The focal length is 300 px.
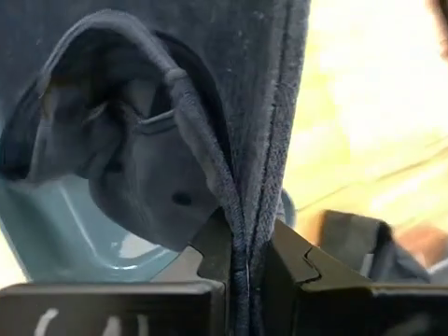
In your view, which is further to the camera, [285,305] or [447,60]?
[447,60]

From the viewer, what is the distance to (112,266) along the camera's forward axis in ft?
0.945

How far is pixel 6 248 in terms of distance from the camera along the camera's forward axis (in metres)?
0.272

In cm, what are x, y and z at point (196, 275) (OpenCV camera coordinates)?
(-0.5, 2.1, 6.0)

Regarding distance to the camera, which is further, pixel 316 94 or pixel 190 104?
pixel 316 94

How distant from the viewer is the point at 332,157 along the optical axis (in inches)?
15.41

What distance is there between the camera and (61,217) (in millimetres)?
267

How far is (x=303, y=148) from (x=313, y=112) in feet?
0.163

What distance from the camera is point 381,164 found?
16.32 inches

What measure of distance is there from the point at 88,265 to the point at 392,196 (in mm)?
386

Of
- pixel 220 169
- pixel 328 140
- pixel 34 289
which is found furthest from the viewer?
pixel 328 140

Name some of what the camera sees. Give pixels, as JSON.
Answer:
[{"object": "dark hat", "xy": [198, 112]}]

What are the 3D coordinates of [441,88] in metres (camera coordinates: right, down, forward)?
(0.329, -0.121, 0.462)

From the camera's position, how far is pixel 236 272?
7.7 cm

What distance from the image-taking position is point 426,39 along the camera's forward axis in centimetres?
46.1

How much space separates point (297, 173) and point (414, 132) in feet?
0.671

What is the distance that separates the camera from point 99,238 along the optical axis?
28.6cm

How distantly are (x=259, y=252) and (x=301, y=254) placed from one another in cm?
1.3
